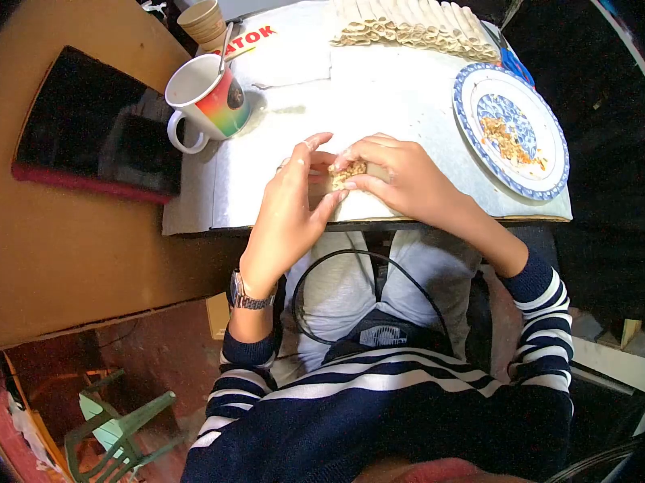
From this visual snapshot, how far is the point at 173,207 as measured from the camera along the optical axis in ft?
0.962

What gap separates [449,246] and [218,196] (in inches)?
13.78

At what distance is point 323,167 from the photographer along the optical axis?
26.4 cm

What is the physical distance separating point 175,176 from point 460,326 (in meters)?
0.542

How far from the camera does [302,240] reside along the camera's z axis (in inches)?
8.85

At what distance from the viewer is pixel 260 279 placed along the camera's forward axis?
226 millimetres

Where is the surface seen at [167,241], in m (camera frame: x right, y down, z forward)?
(-0.211, 0.000, 0.291)

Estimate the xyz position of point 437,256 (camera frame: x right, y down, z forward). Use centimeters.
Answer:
(18.9, 2.4, 37.6)

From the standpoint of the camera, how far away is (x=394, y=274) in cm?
46.3

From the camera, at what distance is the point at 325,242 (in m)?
0.381

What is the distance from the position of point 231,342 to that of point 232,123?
0.291 metres

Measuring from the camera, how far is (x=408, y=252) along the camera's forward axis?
42.6cm

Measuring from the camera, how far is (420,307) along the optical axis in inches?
16.26

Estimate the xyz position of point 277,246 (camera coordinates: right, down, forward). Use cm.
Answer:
(-4.0, 0.4, 21.7)

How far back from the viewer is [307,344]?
1.377ft
